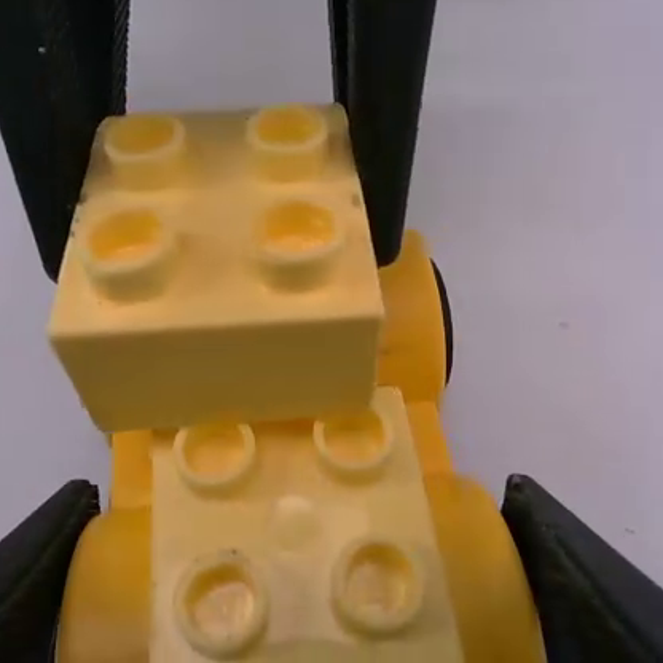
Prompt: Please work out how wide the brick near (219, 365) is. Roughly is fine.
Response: 3 centimetres or so.

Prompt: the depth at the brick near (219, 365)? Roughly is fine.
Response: Roughly 7 centimetres.

